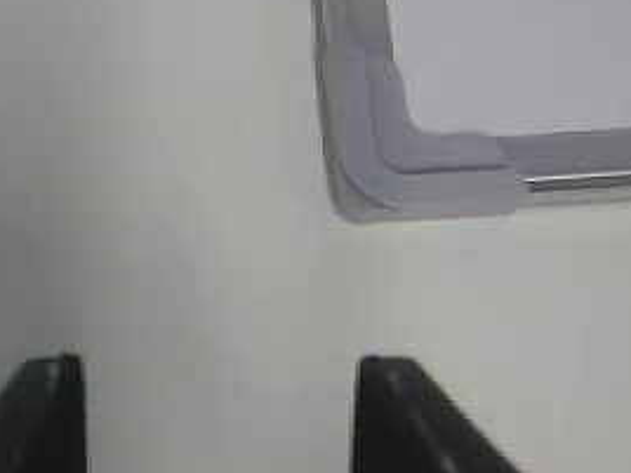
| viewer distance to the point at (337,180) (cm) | 30.9 |
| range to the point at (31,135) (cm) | 31.2 |
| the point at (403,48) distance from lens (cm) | 32.0 |
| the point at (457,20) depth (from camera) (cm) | 32.3 |
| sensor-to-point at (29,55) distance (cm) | 31.6 |
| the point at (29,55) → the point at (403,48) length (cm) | 10.4 |
